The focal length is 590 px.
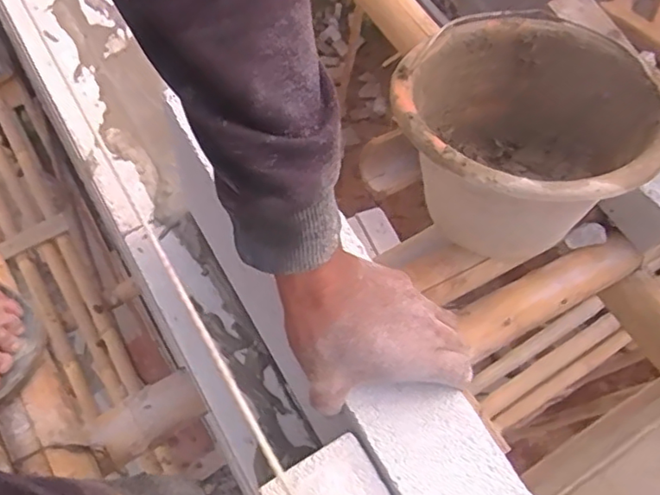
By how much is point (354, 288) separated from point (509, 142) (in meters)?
0.40

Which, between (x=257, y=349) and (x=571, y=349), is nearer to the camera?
(x=257, y=349)

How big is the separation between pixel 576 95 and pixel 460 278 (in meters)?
0.23

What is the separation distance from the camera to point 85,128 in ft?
2.30

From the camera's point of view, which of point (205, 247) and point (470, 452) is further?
point (205, 247)

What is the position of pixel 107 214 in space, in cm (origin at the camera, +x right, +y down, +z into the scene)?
(-25.5, -3.8, 66.2)

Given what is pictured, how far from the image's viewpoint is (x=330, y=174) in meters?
0.32

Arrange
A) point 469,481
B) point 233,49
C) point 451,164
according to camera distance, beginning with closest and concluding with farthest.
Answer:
1. point 233,49
2. point 469,481
3. point 451,164

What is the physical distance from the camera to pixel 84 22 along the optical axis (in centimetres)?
76.8

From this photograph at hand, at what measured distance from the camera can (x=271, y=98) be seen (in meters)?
0.28

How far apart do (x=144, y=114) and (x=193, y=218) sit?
0.532ft

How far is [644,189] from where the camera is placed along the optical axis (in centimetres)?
62.7

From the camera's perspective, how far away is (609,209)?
68.3 cm

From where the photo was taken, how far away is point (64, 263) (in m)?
2.30

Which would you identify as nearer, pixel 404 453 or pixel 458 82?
pixel 404 453

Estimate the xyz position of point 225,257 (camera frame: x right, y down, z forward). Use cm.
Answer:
(-11.2, 1.1, 63.1)

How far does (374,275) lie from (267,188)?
0.11m

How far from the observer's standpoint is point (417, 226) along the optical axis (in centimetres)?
70.9

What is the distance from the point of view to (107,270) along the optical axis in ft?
7.96

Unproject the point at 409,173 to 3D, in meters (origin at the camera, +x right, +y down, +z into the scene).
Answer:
(0.091, -0.086, 0.693)

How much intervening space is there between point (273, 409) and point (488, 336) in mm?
243

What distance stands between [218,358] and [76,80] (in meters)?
0.41

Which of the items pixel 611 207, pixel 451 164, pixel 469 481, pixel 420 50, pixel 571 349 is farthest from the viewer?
pixel 571 349
